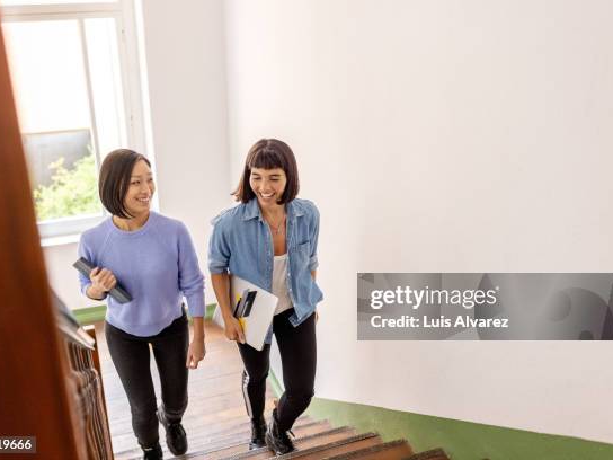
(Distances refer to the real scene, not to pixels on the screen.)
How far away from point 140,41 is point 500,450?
3.25 m

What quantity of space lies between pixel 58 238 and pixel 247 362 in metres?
2.45

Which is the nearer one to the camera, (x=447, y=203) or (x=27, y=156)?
(x=27, y=156)

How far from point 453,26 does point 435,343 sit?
1.06 meters

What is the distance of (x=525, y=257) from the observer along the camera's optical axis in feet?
5.41

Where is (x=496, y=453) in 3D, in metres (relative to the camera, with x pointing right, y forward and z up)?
(0.61, 1.90, -0.72)

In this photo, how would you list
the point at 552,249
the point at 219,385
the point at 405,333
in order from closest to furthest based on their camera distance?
the point at 552,249, the point at 405,333, the point at 219,385

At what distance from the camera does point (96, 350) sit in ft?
6.73

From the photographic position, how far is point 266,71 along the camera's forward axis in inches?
125

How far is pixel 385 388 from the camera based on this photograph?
8.06ft

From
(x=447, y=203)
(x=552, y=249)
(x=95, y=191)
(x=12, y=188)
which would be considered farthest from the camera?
(x=95, y=191)

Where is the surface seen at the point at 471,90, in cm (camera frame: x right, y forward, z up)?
(48, 171, 40)

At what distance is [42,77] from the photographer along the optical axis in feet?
13.3

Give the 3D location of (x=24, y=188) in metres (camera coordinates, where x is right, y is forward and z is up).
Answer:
(-0.25, 0.52, 0.04)

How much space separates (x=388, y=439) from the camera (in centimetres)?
248

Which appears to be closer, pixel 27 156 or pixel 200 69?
pixel 27 156

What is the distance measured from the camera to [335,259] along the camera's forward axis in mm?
2698

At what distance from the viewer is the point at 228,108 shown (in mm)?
4037

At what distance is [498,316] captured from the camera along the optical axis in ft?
5.97

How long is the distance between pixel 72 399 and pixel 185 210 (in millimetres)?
3542

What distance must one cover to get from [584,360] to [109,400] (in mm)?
2762

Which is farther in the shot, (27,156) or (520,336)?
(520,336)

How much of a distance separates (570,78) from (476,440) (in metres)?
1.21
